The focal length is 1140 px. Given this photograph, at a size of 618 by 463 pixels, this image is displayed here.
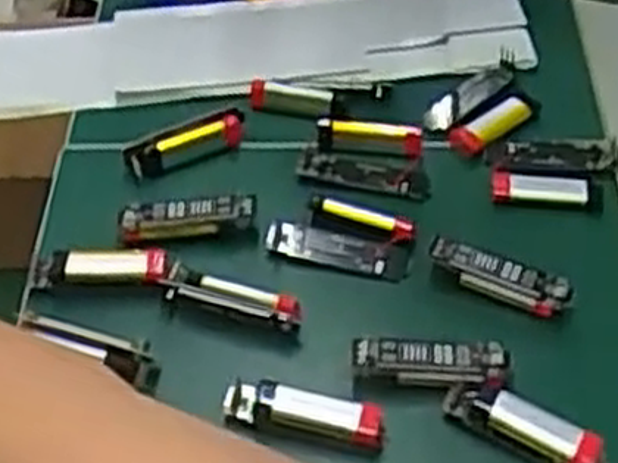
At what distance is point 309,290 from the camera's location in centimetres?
56.5

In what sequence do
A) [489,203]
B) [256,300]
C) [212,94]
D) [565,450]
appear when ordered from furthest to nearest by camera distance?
[212,94], [489,203], [256,300], [565,450]

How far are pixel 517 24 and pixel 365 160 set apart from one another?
14.6 centimetres

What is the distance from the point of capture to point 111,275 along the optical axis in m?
0.55

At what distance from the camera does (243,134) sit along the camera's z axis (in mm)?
625

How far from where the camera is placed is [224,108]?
63.7 cm

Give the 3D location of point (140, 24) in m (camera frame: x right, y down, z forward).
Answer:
(-0.105, -0.129, 0.704)

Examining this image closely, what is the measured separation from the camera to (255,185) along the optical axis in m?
0.59

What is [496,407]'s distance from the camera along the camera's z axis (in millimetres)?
491

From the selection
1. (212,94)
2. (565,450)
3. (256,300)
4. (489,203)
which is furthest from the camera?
(212,94)

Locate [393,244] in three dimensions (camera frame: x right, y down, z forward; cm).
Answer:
(4.1, 0.6, 56.2)

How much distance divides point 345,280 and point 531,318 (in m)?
0.09

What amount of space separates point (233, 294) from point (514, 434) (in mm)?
141

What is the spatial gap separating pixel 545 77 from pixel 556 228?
0.403ft

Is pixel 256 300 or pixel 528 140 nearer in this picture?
pixel 256 300

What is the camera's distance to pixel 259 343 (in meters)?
0.54

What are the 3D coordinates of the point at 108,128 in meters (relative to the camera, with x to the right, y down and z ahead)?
(-0.114, -0.058, 0.644)

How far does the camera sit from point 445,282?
21.77 inches

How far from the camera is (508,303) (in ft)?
1.78

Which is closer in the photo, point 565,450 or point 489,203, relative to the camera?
point 565,450

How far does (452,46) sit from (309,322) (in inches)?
8.25

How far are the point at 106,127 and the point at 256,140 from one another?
0.09m

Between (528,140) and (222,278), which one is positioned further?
(528,140)
